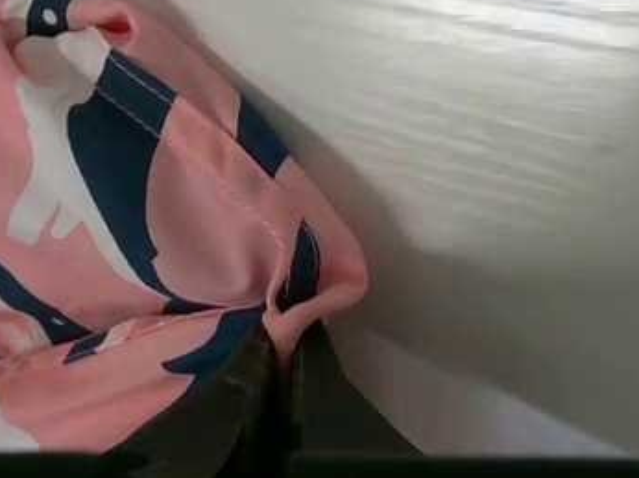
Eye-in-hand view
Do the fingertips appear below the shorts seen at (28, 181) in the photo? yep
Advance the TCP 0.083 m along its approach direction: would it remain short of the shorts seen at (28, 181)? nope
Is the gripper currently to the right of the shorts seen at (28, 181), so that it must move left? yep
